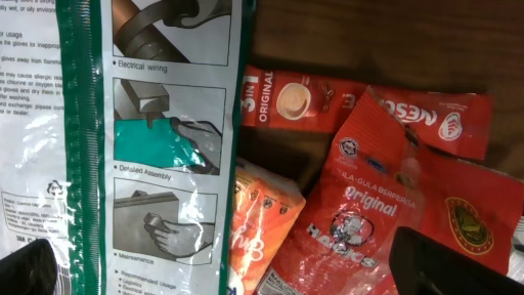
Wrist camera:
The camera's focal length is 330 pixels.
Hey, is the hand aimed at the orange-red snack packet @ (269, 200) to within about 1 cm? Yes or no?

no

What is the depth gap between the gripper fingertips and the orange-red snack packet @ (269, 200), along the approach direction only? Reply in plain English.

6.2 cm from the fingertips.

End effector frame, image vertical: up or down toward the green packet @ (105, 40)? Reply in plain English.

It has to go up to point at the green packet @ (105, 40).

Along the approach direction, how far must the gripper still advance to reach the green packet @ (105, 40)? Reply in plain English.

Roughly 7.3 cm.

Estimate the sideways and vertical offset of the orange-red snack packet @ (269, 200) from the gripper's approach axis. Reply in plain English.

The sideways and vertical offset from the gripper's axis to the orange-red snack packet @ (269, 200) is 2.6 cm to the right and 2.1 cm down.

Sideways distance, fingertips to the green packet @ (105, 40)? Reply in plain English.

My estimate is 4.7 cm to the left.

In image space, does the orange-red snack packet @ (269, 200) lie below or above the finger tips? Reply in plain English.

The orange-red snack packet @ (269, 200) appears above the finger tips in the shot.

